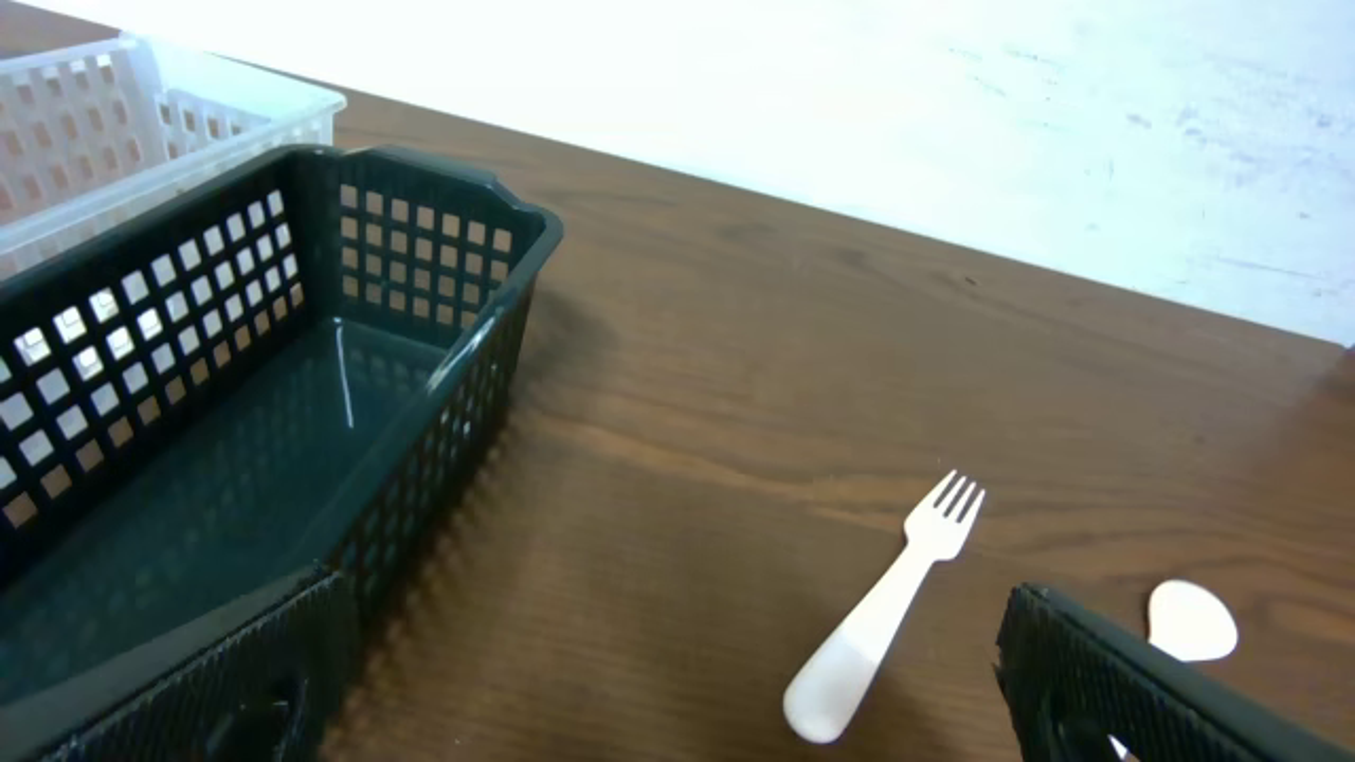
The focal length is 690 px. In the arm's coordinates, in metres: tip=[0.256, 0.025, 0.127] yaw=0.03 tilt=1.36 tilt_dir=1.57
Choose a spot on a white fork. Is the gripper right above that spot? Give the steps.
White fork: at (826, 691)
Where the gripper would land: below the picture
Error right in the picture ≈ 0.076 m
Error up in the picture ≈ 0.073 m
Picture right, in the arm's axes = (cos(yaw), sin(yaw)) = (cos(0.03), sin(0.03)) = (1.000, 0.030)
Picture up, in the arm's axes = (-sin(yaw), cos(yaw)) = (-0.030, 1.000)
Move = error right × picture right + error up × picture up = 0.076 × (1.000, 0.030) + 0.073 × (-0.030, 1.000) = (0.074, 0.075) m
New position = tip + move = (0.256, 0.025) + (0.074, 0.075) = (0.330, 0.100) m
Distance to move = √(0.074² + 0.075²) = 0.105 m
Lined up (within 0.02 m)? 0.105 ≥ 0.02, so no
